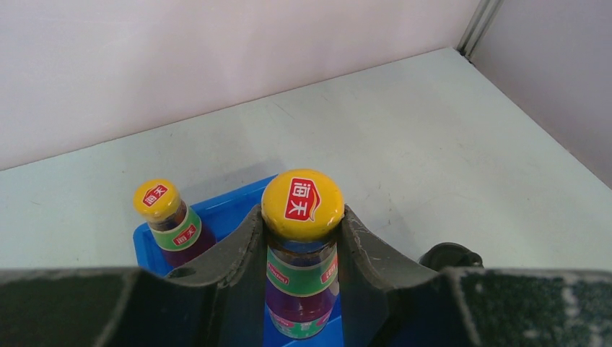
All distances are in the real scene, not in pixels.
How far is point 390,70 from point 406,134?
0.566 ft

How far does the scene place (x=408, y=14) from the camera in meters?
0.58

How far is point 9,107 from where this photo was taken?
0.41 m

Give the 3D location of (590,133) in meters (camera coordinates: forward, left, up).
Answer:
(0.551, -0.508, 0.074)

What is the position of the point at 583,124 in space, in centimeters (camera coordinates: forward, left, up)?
(55.6, -50.0, 9.0)

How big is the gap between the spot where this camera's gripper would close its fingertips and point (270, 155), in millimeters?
359

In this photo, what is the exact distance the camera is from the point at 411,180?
0.49 metres

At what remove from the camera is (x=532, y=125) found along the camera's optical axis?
57.1 cm

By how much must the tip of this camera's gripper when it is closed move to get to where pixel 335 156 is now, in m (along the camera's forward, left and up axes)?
(0.358, -0.048, 0.047)

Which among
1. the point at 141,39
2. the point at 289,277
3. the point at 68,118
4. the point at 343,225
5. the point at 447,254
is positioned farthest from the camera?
the point at 68,118

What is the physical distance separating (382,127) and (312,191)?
1.484ft

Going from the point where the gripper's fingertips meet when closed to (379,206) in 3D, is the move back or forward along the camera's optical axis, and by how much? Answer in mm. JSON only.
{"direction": "forward", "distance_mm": 311}

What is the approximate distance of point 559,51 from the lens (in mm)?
554

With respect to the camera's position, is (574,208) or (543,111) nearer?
(574,208)

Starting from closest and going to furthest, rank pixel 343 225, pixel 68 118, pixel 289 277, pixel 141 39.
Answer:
pixel 343 225
pixel 289 277
pixel 141 39
pixel 68 118

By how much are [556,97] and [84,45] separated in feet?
2.55

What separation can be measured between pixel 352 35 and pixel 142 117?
38.9cm

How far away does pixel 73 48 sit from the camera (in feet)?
1.26

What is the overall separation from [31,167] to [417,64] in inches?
28.00

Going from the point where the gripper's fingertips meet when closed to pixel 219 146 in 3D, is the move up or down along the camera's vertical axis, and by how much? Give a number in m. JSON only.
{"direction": "up", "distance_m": 0.064}

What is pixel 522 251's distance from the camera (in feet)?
1.42

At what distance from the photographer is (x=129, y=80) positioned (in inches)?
17.62

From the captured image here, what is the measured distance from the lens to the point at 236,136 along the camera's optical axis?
1.701 ft

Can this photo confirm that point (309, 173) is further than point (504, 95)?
No

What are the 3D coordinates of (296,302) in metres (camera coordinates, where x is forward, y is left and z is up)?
(0.152, 0.006, -0.063)

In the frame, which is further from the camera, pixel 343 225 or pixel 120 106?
pixel 120 106

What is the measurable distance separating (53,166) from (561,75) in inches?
34.52
